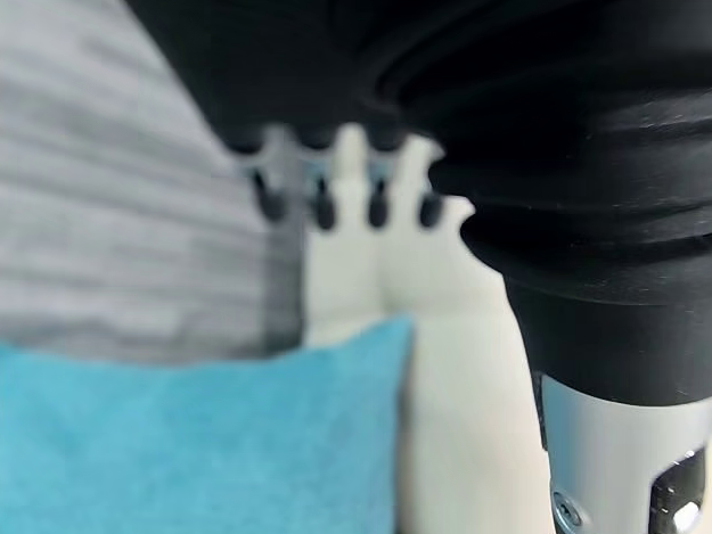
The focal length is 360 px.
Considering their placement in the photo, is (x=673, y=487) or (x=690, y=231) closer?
(x=690, y=231)

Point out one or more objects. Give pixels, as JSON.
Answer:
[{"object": "cushion", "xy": [185, 445]}]

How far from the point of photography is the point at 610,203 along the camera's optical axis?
58 mm

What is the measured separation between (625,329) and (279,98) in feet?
0.308

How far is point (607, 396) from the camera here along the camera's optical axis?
0.082 metres

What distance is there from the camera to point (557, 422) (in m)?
0.095

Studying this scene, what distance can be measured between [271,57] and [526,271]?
0.068m

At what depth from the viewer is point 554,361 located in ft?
0.289

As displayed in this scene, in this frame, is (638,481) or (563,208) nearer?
(563,208)

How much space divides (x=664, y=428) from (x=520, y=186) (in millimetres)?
69

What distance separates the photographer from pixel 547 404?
0.096 meters

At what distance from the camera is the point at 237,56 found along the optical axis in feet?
0.249

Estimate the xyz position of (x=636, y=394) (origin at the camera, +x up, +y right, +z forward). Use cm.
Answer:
(-2.9, 6.4, 7.8)

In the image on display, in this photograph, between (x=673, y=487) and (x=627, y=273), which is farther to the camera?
(x=673, y=487)

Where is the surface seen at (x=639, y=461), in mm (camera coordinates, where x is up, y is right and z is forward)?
(-49, 71, 85)

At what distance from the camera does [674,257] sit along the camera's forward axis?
0.062 meters

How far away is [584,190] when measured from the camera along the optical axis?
5.8cm

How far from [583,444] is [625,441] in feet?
0.033
